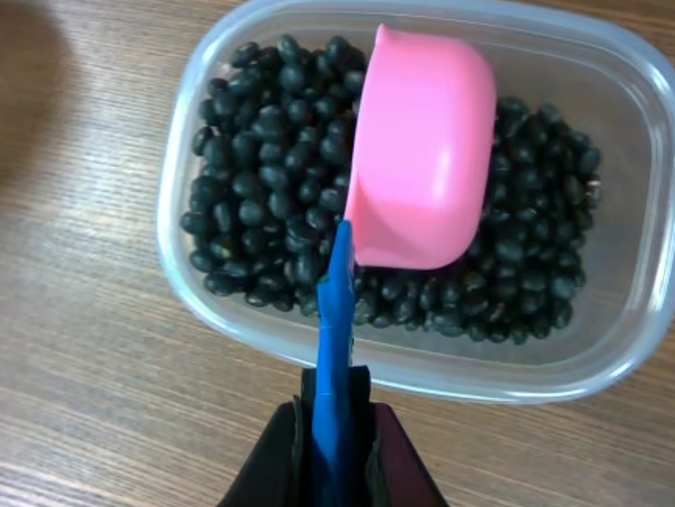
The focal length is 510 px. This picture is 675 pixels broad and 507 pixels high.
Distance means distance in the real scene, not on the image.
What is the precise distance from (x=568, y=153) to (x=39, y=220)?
0.24 meters

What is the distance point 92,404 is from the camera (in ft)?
0.79

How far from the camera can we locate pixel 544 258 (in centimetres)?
18.8

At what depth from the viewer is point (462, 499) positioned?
0.22 metres

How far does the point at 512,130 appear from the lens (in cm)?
18.7

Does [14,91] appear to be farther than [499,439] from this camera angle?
Yes

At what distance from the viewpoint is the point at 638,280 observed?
150 millimetres

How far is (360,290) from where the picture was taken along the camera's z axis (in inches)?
7.11

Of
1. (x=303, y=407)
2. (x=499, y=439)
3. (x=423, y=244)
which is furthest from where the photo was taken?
(x=499, y=439)

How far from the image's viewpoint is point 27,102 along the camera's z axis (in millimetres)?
253

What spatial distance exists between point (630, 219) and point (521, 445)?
108 mm

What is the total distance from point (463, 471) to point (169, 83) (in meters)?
0.22

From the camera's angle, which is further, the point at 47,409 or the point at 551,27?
the point at 47,409

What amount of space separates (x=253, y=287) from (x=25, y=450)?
172 mm

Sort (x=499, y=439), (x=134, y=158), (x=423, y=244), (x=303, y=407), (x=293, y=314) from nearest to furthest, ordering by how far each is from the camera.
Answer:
(x=303, y=407), (x=423, y=244), (x=293, y=314), (x=499, y=439), (x=134, y=158)

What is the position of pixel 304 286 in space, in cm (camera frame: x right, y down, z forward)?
(-1.1, 1.1, 16.5)

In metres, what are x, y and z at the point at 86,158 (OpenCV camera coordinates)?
(-0.124, -0.047, 0.247)

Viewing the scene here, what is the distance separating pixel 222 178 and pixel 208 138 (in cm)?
1.4

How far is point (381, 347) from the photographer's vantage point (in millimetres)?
161

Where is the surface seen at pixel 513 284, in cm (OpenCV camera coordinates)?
(6.4, 1.1, 18.2)

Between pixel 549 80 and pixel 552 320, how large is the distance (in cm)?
8.3

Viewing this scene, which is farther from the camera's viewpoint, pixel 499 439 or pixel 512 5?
pixel 499 439

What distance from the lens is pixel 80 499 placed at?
24.1 centimetres
